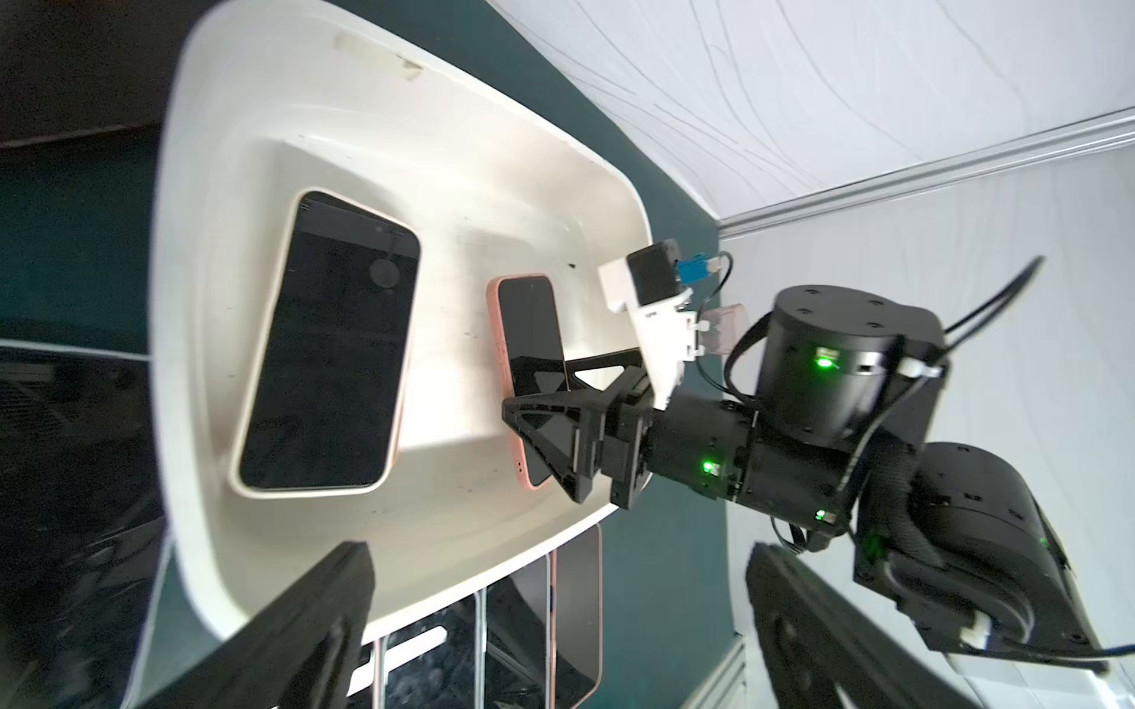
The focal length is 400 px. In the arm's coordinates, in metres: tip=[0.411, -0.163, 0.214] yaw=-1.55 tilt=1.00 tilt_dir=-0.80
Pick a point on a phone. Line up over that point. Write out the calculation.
Phone: at (321, 439)
Going straight down, the gripper lands at: (321, 481)
Gap right in the image ~ -0.002 m
Gap up in the image ~ 0.019 m
Image right, in the arm's axes = (cos(yaw), sin(yaw)) = (cos(-1.55), sin(-1.55)) = (0.021, -1.000)
Image up, in the arm's axes = (-sin(yaw), cos(yaw)) = (1.000, 0.021)
Move = gap right * image right + gap up * image up = -0.002 * (0.021, -1.000) + 0.019 * (1.000, 0.021) = (0.019, 0.002) m
Target = tip + move = (0.411, -0.163) + (0.019, 0.002) = (0.430, -0.161) m
Length of the move = sqrt(0.019**2 + 0.002**2) = 0.019 m
Lined up already (within 0.02 m)? 0.019 < 0.02, so yes
